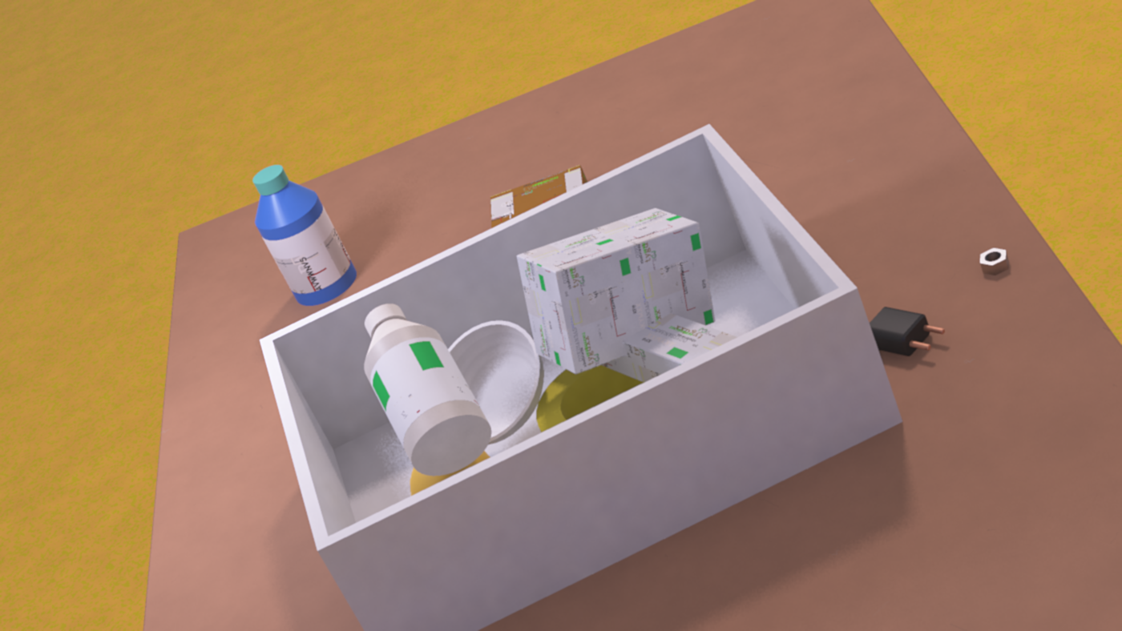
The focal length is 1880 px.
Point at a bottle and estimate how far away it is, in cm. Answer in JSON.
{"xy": [423, 394], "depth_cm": 132.7}
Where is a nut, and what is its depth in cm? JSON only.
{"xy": [994, 261], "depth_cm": 141.7}
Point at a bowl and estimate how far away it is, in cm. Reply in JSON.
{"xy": [501, 374], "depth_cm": 145.6}
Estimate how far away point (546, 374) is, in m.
1.525
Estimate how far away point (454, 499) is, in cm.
125.1
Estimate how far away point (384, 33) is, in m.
4.198
